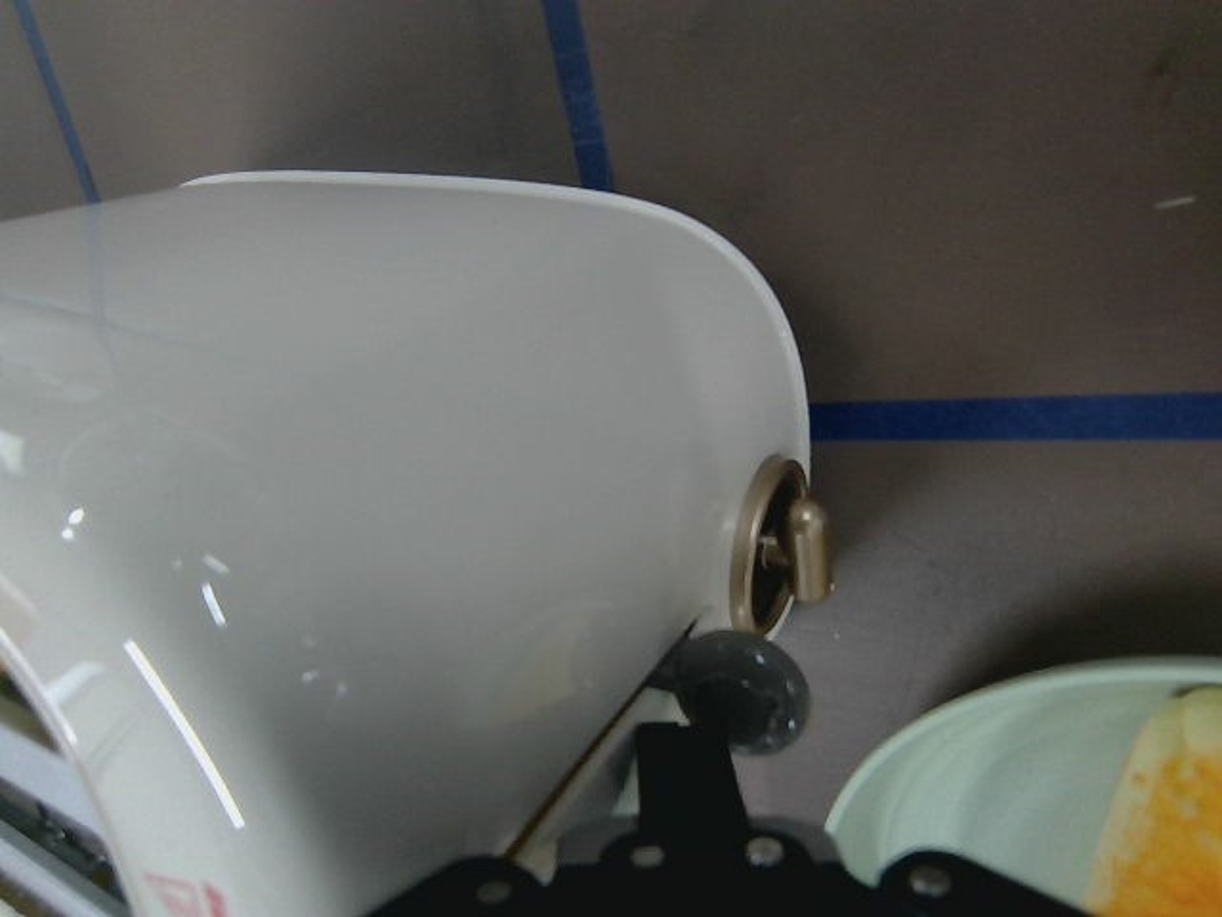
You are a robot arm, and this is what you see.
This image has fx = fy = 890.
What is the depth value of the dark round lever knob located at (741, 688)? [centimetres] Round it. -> 16
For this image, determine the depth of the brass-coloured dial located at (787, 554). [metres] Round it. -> 0.19
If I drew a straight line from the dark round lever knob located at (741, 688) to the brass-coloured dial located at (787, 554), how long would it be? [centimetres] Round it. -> 4
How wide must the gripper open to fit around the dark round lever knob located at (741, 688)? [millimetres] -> 26
